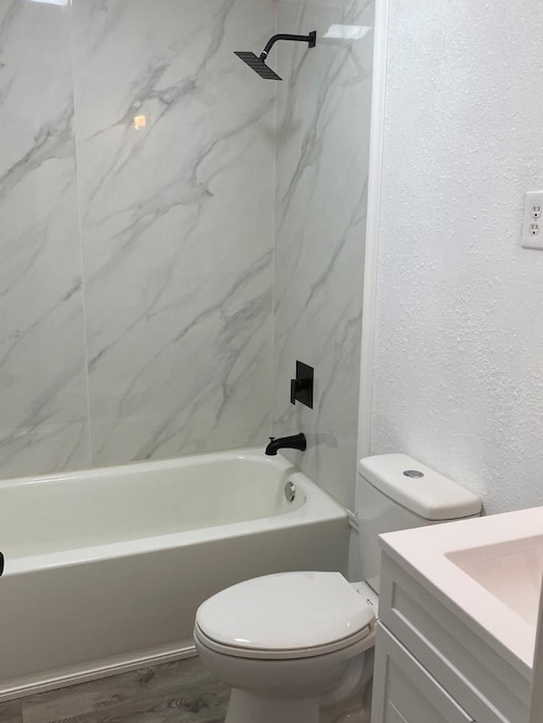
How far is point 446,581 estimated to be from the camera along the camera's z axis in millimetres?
1168

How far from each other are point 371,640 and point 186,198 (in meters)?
1.76

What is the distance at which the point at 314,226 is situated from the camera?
101 inches

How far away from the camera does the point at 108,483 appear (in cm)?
283

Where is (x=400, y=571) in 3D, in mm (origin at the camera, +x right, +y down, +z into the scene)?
(237, 385, 1295)

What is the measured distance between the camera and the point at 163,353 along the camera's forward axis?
2.87 metres

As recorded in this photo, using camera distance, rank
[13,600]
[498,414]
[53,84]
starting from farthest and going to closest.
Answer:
[53,84] → [13,600] → [498,414]

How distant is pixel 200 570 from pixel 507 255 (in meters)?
1.38

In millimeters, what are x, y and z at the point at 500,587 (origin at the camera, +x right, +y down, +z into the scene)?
(422, 417, 1300)

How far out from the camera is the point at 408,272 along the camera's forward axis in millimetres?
2001

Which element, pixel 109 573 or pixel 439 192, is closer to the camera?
pixel 439 192

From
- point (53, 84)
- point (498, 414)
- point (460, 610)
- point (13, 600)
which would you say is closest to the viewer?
point (460, 610)

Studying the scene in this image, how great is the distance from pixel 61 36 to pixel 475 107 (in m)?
1.57

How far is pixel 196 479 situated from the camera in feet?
9.69

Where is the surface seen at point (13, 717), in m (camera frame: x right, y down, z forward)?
(-0.76, 1.04, 2.09)

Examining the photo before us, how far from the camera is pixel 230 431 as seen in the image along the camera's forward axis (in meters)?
3.05

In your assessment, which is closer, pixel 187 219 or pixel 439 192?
pixel 439 192

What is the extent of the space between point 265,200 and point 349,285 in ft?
2.49

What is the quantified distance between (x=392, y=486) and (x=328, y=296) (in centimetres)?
86

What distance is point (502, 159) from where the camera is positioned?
160 cm

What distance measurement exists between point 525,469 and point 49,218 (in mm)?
1882

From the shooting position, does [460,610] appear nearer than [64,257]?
Yes

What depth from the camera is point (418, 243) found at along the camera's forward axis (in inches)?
76.6
